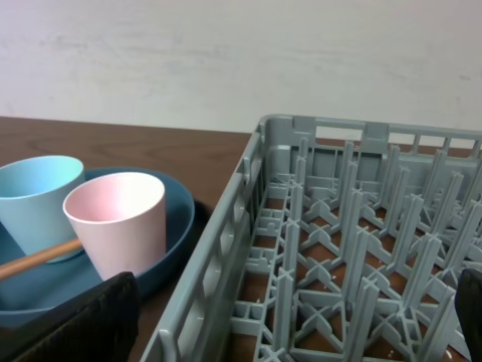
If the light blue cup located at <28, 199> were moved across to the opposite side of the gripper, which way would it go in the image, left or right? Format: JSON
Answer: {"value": "right"}
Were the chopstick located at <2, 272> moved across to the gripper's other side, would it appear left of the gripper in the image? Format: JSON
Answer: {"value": "no"}
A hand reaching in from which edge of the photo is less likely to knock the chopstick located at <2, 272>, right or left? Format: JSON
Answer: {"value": "right"}
